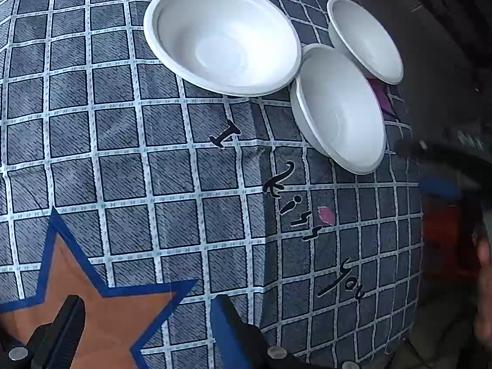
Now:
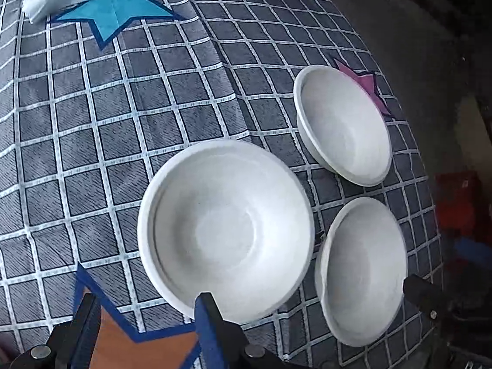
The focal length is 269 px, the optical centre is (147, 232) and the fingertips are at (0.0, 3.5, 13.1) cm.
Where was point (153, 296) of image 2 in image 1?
[127, 250]
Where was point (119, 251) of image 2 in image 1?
[97, 199]
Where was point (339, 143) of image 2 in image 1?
[332, 124]
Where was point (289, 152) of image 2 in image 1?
[288, 126]
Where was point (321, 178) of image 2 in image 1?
[316, 158]
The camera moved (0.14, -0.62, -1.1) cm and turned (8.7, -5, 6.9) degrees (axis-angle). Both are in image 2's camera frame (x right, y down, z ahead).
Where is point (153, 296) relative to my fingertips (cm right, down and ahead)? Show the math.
Same point in image 1: (127, 250)
Lens distortion: small
Corrected for the turn = (127, 250) rotated by (-8.7, 5, -6.9) degrees = (155, 293)
Disparity in y = 293 − 296 = -3 px, too small to triangulate
Depth ≈ 22.1 cm
Right of the camera = (x − centre x) × depth / focal length = (153 − 147) × 22.1 / 269 = 0.5 cm
Down from the camera = (y − centre y) × depth / focal length = (296 − 232) × 22.1 / 269 = 5.3 cm
From the fingertips = (right, down, depth) − fingertips = (0.5, 5.3, 22.1) − (0.0, 3.5, 13.1) = (0.5, 1.8, 9.0) cm
Between the fingers? no
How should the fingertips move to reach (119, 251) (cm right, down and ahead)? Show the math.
Same point in image 1: (97, 199)
Lens distortion: small
Corrected for the turn = (97, 199) rotated by (-8.7, 5, -6.9) degrees = (120, 245)
Disparity in y = 245 − 251 = -6 px, too small to triangulate
Depth ≈ 22.6 cm
Right of the camera = (x − centre x) × depth / focal length = (119 − 147) × 22.6 / 269 = -2.4 cm
Down from the camera = (y − centre y) × depth / focal length = (251 − 232) × 22.6 / 269 = 1.6 cm
From the fingertips = (right, down, depth) − fingertips = (-2.4, 1.6, 22.6) − (0.0, 3.5, 13.1) = (-2.4, -1.9, 9.5) cm
Between the fingers? no
